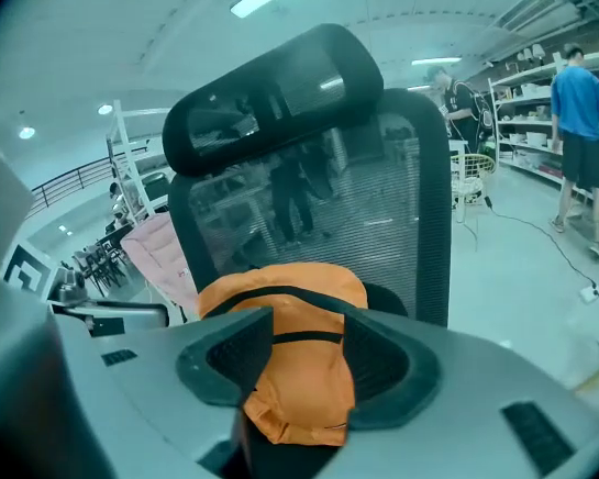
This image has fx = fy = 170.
**please estimate depth for pixel (192, 93)
I need it in inches.**
It's about 8.2 inches away.

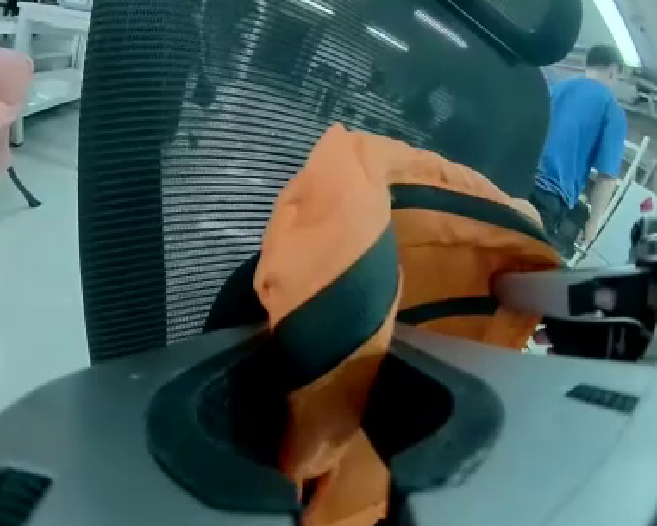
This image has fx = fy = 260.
**please estimate depth for pixel (542, 128)
I need it in inches.**
It's about 11.6 inches away.

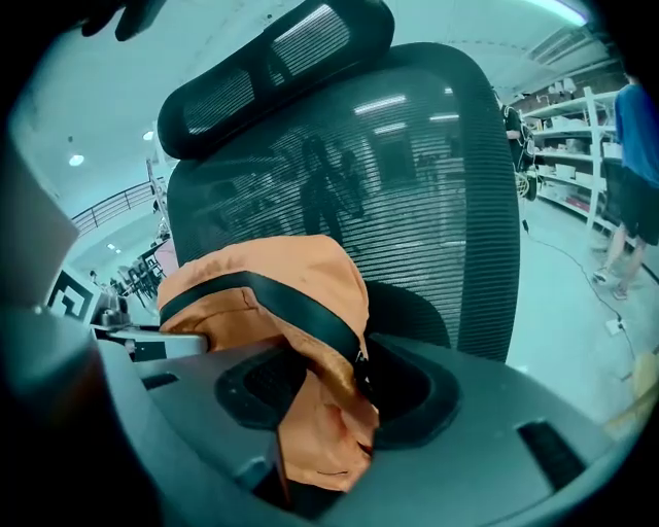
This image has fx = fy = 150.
**please estimate depth for pixel (243, 162)
I need it in inches.**
It's about 7.8 inches away.

